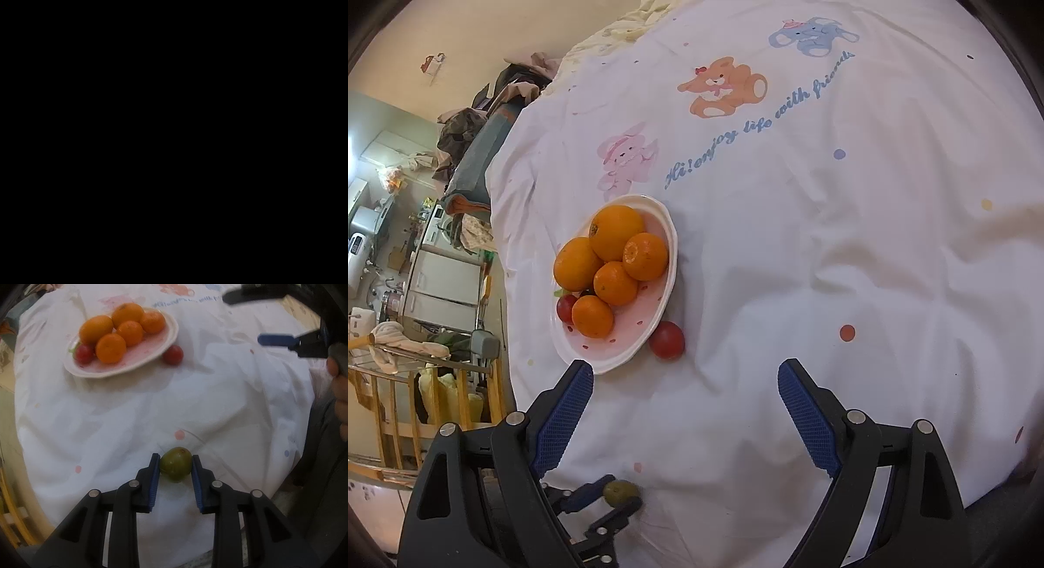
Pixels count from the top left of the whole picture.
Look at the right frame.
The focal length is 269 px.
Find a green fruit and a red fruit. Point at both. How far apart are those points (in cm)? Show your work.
Green fruit: pixel (620, 490), depth ~ 18.2 cm
Red fruit: pixel (565, 305), depth ~ 28.8 cm
Offset across the image ~ 17.6 cm
Depth offset = 28.8 - 18.2 = 10.6 cm
Total distance = sqrt(offset across the image**2 + depth offset**2) = sqrt(17.6**2 + 10.6**2) = 20.5 cm
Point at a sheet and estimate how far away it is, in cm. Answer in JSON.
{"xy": [827, 263], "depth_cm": 16.9}
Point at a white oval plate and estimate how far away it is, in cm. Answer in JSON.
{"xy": [616, 362], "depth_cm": 22.8}
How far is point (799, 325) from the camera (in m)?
0.170
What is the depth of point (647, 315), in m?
0.251
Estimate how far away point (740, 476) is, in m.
0.148
